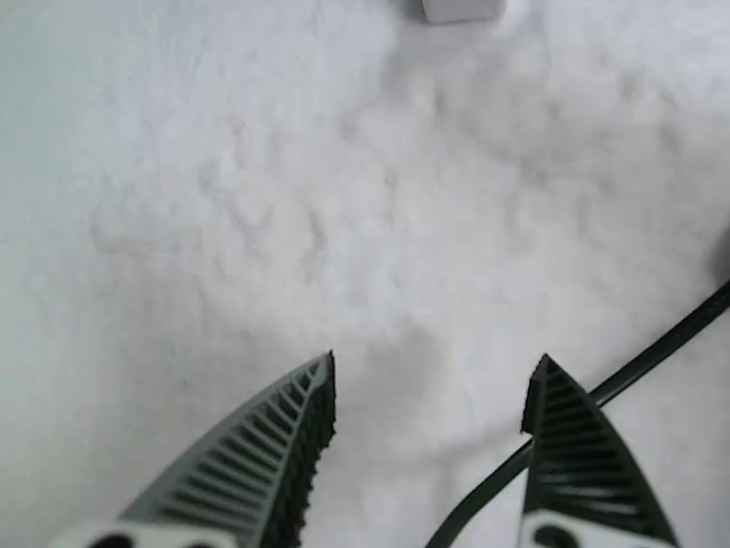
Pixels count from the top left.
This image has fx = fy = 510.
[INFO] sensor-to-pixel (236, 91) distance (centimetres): 20.6
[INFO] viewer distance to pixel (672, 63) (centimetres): 16.7
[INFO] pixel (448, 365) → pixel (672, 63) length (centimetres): 12.2
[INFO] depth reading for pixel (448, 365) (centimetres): 16.6
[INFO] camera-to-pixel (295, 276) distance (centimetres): 18.4
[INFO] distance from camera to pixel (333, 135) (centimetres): 19.2
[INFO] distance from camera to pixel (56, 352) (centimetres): 20.3
